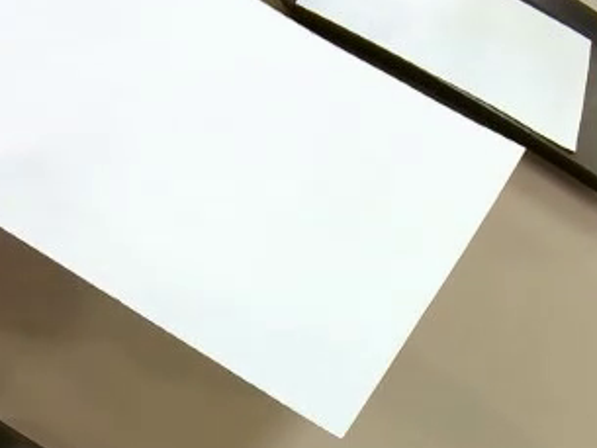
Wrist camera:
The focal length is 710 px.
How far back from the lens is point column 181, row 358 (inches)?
17.1 inches
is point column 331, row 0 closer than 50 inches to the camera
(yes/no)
Yes
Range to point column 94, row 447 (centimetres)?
38.8 centimetres
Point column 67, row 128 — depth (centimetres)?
30.6 centimetres
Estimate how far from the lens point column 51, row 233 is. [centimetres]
27.6 centimetres
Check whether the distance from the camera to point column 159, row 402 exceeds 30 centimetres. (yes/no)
Yes
